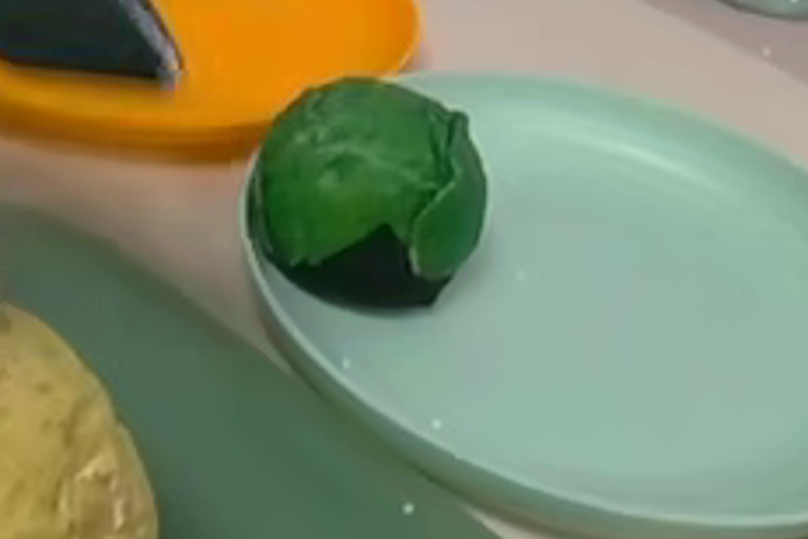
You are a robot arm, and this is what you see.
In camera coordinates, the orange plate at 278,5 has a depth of 50.8 centimetres.
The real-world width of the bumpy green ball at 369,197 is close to 6.1 centimetres.
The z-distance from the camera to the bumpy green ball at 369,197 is 33.8 centimetres.
